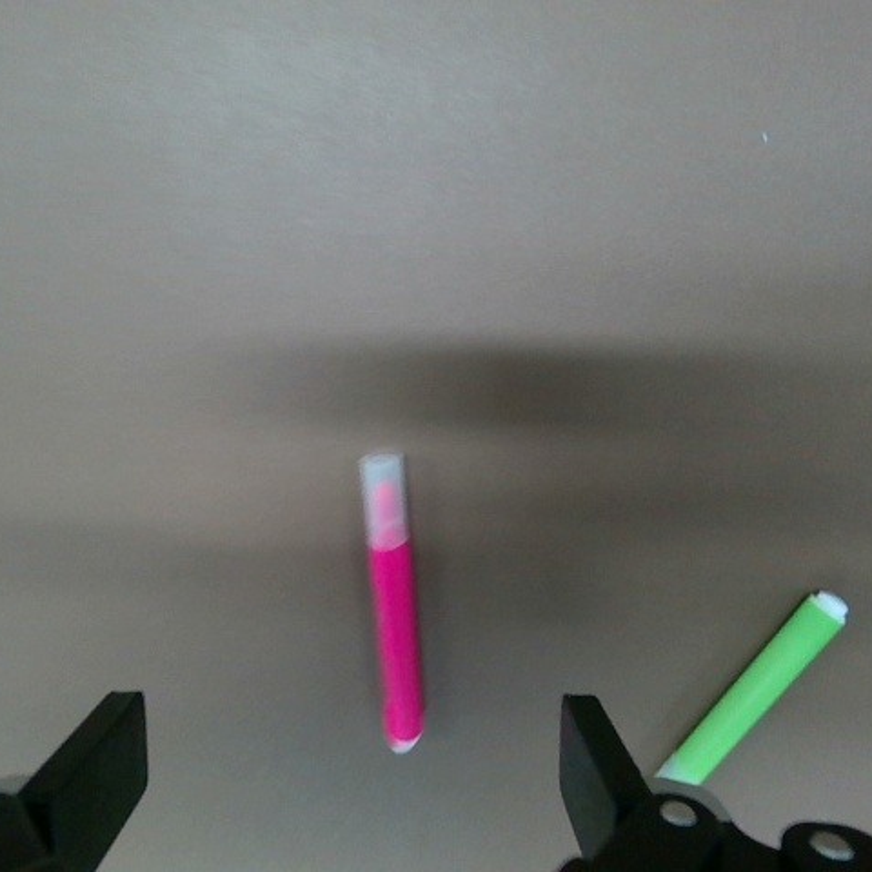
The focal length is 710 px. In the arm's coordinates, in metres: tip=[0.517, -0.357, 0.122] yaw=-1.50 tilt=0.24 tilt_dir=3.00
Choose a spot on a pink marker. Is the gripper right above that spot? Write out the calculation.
Pink marker: pixel (384, 482)
Where the gripper would land: (389, 502)
Gap right in the picture ≈ -0.001 m
Gap up in the picture ≈ 0.008 m
Picture right, in the arm's axes = (cos(yaw), sin(yaw)) = (cos(-1.50), sin(-1.50)) = (0.071, -0.997)
Picture up, in the arm's axes = (-sin(yaw), cos(yaw)) = (0.997, 0.071)
Move = gap right × picture right + gap up × picture up = -0.001 × (0.071, -0.997) + 0.008 × (0.997, 0.071) = (0.008, 0.002) m
Goal = tip + move = (0.517, -0.357) + (0.008, 0.002) = (0.525, -0.355) m
Distance to move = √(0.008² + 0.002²) = 0.008 m
Lined up (within 0.02 m)? 0.008 < 0.02, so yes
